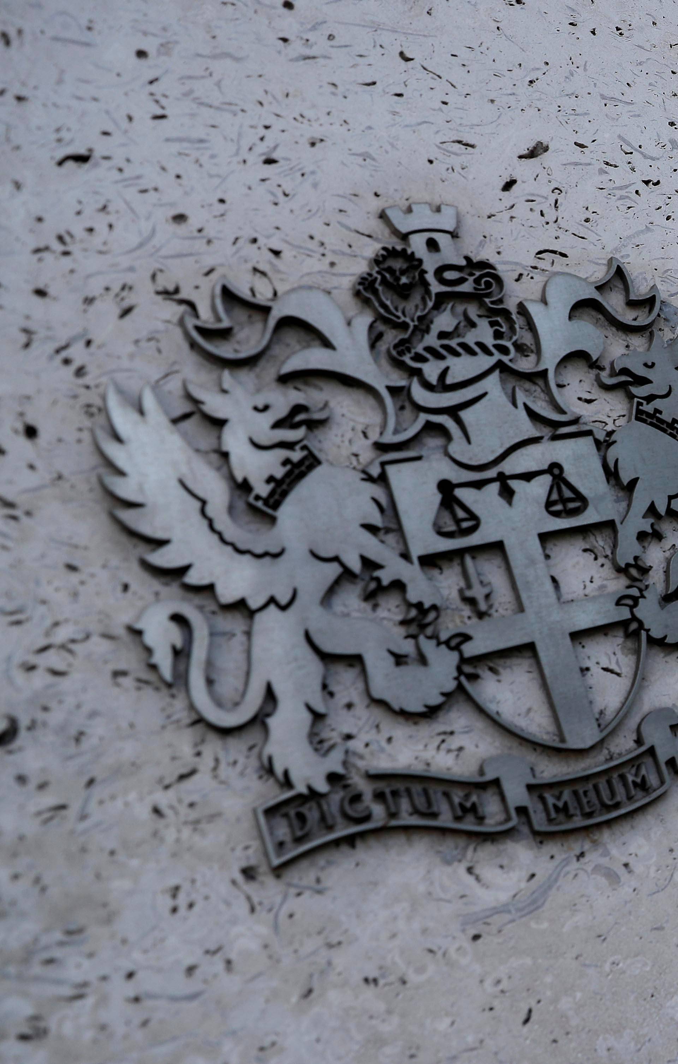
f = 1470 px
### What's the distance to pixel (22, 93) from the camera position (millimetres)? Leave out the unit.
1473

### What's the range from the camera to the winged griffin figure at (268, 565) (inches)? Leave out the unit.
55.0

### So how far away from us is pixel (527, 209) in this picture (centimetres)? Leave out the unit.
168.9

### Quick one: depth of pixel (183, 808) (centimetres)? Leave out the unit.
132.1

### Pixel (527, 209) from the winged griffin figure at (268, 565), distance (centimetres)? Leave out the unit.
57.2

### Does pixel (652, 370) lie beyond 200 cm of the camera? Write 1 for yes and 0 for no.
0

